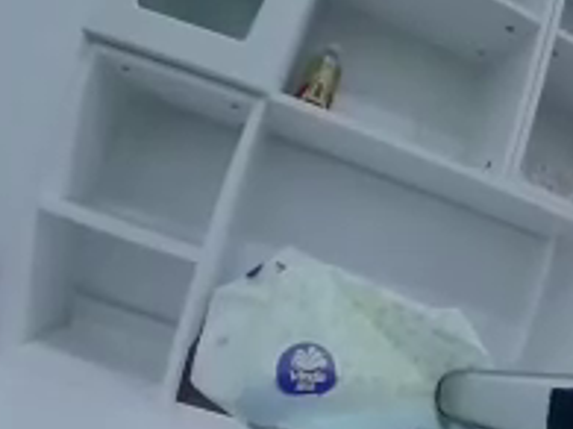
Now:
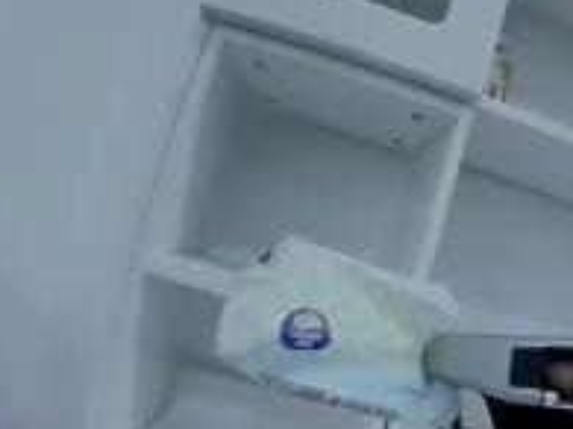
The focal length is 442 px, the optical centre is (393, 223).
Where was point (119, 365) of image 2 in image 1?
[19, 273]
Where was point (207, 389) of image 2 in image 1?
[99, 316]
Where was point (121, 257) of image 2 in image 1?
[23, 201]
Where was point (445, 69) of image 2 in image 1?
[247, 74]
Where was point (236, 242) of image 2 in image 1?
[112, 194]
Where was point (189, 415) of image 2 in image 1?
[83, 333]
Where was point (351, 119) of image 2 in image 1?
[204, 108]
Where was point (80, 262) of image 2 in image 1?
[10, 214]
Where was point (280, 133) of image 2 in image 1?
[160, 118]
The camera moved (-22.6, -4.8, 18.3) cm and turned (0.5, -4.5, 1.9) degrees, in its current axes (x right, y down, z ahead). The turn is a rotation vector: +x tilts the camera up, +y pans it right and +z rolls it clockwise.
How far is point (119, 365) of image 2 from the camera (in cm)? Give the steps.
Match in image 1: (19, 273)
Lens distortion: too large to triangulate
Estimated depth ≈ 39.8 cm
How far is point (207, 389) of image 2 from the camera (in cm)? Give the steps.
Match in image 1: (99, 316)
Lens distortion: too large to triangulate
Estimated depth ≈ 61.1 cm
